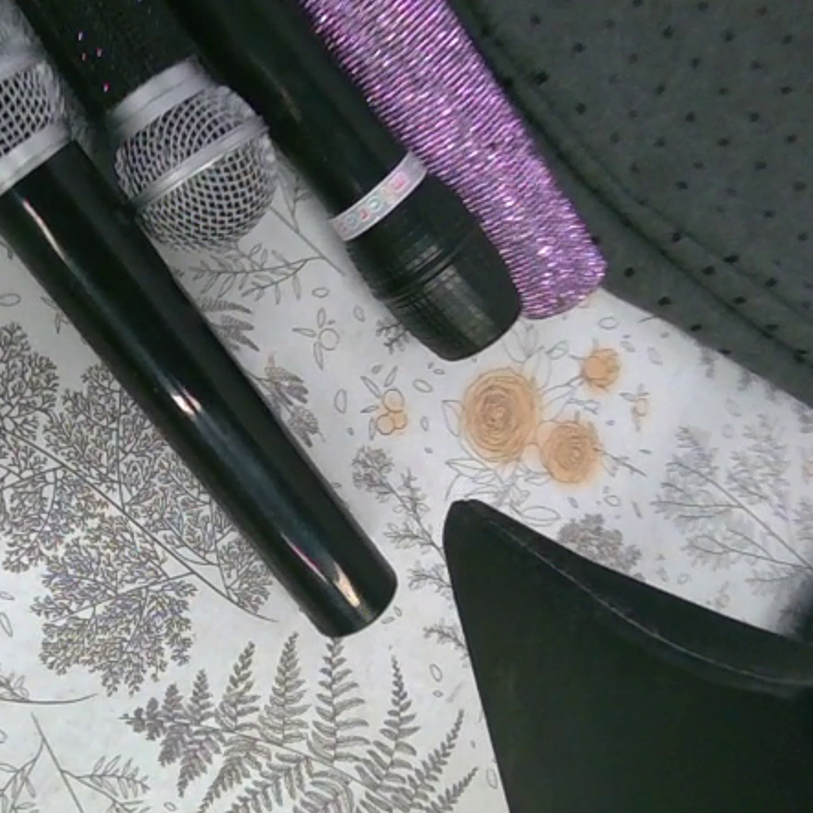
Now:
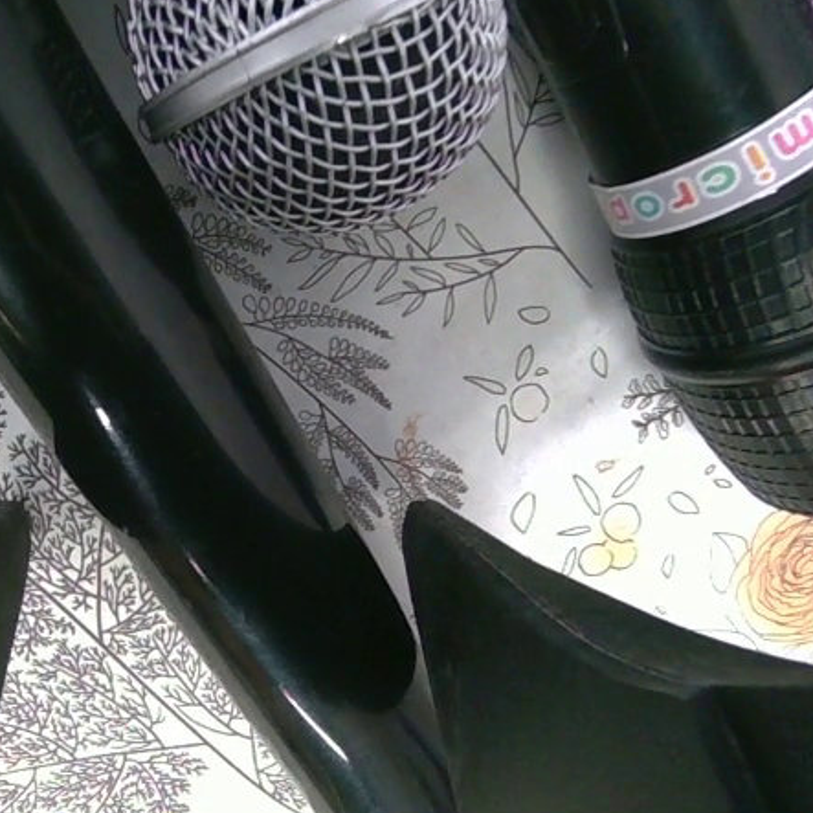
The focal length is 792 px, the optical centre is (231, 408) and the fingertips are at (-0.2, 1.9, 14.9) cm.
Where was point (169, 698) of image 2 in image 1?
[168, 544]
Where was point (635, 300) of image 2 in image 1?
[360, 268]
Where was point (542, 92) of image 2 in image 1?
[298, 184]
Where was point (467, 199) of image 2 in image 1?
[274, 237]
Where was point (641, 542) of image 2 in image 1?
[407, 411]
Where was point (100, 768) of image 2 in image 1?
[133, 599]
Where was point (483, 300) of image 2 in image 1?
[293, 288]
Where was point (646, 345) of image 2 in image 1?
[372, 292]
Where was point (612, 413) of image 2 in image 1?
[372, 340]
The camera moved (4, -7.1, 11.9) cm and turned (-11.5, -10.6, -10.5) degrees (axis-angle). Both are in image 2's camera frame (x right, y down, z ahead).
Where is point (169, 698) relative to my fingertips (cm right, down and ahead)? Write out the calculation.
Same point in image 1: (168, 544)
Lens distortion: small
With the camera's turn undone = (168, 544) rotated by (11.5, 10.6, 10.5) degrees = (306, 384)
Shift in y = 384 - 698 = -314 px
Pixels from centre = 384 - 408 = -24 px
Depth = (focal length * move down - pixels from centre * move ahead) / shift = (792 * (-7.1) - (-24) * 11.9) / (-314) = (-5623.2 - (-285.6)) / (-314) = -5337.6 / (-314) = 17.0 cm
Right of the camera = (x - centre x) * depth / focal length = (169 - 231) * 17.0 / 792 = -1.3 cm
Down from the camera = (y - centre y) * depth / focal length = (698 - 408) * 17.0 / 792 = 6.2 cm
From the fingertips = (right, down, depth) - fingertips = (-1.3, 6.2, 17.0) - (-0.2, 1.9, 14.9) = (-1.1, 4.3, 2.1) cm
Is that point where the fingertips would close? no
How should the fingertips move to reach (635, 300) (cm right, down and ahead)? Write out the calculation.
Same point in image 1: (360, 268)
Lens distortion: small
With the camera's turn undone = (360, 268) rotated by (11.5, 10.6, 10.5) degrees = (571, 127)
Shift in y = 127 - 300 = -173 px
Pixels from centre = 127 - 408 = -281 px
Depth = (focal length * move down - pixels from centre * move ahead) / shift = (792 * (-7.1) - (-281) * 11.9) / (-173) = (-5623.2 - (-3343.9)) / (-173) = -2279.3 / (-173) = 13.2 cm
Right of the camera = (x - centre x) * depth / focal length = (635 - 231) * 13.2 / 792 = 6.7 cm
Down from the camera = (y - centre y) * depth / focal length = (300 - 408) * 13.2 / 792 = -1.8 cm
From the fingertips = (right, down, depth) - fingertips = (6.7, -1.8, 13.2) - (-0.2, 1.9, 14.9) = (6.9, -3.7, -1.7) cm
Is that point where the fingertips would close? no
